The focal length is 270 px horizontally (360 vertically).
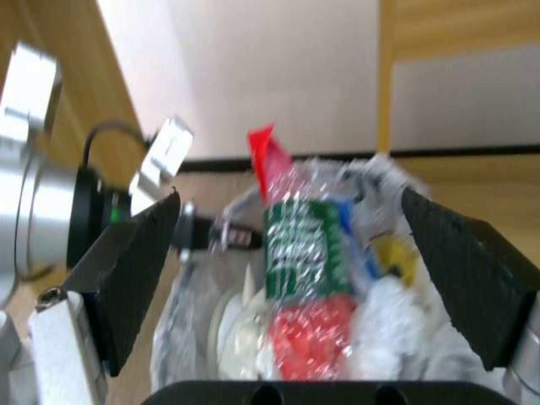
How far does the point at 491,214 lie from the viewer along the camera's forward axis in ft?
1.89
